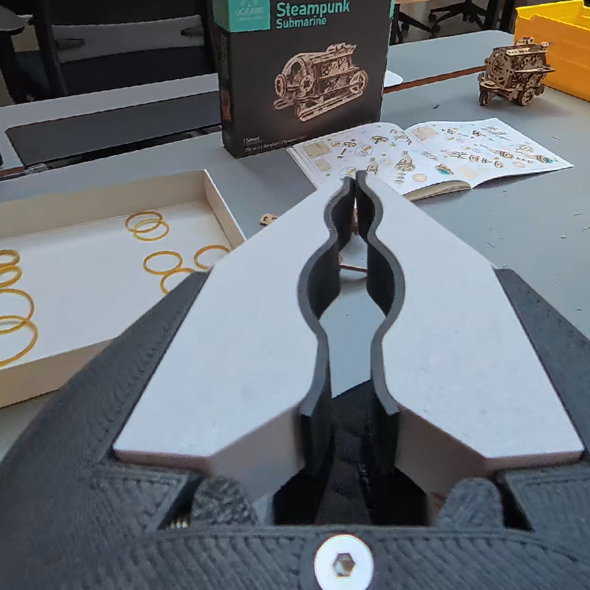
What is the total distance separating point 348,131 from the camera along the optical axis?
0.547 meters

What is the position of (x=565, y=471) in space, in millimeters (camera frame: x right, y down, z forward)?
(35, 22, 63)

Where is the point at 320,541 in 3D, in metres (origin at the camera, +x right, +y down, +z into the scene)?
(0.003, 0.025, 0.057)

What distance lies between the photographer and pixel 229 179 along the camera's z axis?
0.495 meters

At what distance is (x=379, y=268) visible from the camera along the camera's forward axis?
102 mm

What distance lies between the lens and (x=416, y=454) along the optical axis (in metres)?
0.073

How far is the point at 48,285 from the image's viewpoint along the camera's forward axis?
382 mm

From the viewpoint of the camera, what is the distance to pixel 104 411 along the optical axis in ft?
0.255

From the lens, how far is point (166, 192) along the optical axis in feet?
1.458

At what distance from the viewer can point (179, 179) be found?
44.1 cm

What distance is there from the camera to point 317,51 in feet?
1.588
